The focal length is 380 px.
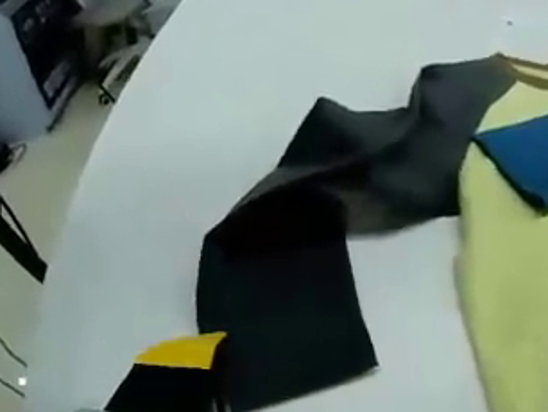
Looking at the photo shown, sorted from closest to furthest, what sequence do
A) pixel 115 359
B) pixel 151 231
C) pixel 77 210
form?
pixel 115 359 < pixel 151 231 < pixel 77 210

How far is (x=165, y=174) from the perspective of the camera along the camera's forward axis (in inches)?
11.63

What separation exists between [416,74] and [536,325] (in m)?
0.257

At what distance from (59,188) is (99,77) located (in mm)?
842

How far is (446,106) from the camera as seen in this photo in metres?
0.280

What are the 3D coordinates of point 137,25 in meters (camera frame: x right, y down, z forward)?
(-0.847, -0.969, 1.914)

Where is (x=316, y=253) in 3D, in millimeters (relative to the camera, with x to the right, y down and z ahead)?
(25, 28, 226)

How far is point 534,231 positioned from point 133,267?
0.870ft

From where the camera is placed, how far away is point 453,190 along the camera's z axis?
0.234m

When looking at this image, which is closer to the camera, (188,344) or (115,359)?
(188,344)

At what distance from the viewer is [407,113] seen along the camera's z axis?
281 millimetres

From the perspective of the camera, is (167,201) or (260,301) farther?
(167,201)

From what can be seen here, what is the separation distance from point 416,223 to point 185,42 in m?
0.373

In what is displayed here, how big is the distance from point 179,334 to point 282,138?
167 millimetres

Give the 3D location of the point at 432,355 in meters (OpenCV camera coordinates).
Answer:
(0.077, 0.080, 0.175)

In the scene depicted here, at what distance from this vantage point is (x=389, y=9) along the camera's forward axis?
17.21 inches

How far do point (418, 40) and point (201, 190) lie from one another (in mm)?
289

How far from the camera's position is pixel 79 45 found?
1840 millimetres

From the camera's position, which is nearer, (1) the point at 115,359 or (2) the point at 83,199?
(1) the point at 115,359

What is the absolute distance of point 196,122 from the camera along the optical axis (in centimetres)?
33.1

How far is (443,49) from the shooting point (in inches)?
14.09

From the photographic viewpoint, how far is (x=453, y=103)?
283 mm

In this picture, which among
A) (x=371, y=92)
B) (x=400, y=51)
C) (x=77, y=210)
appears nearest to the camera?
(x=77, y=210)
